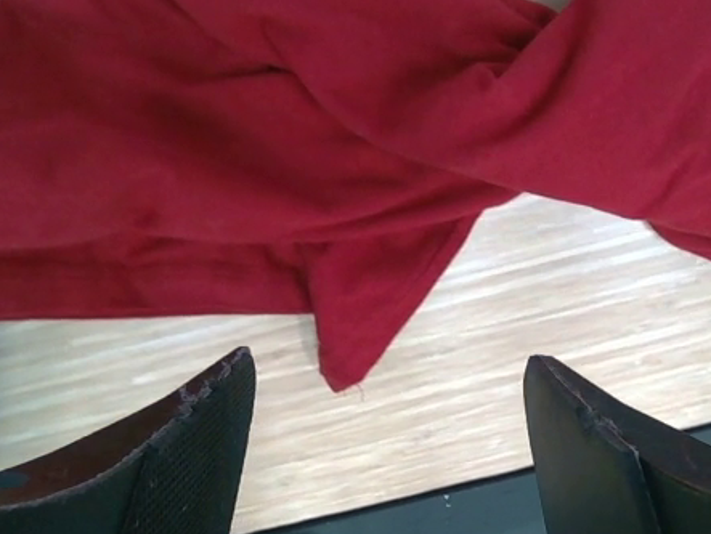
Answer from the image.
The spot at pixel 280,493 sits 37.7cm from the camera.
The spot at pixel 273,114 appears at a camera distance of 28.1cm.
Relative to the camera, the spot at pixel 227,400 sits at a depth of 12.2cm.
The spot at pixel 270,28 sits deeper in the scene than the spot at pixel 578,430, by 16.5cm.
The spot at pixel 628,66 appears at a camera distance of 25.1cm.
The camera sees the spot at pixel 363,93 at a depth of 27.5cm.
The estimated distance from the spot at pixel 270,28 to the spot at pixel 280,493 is 25.9cm.
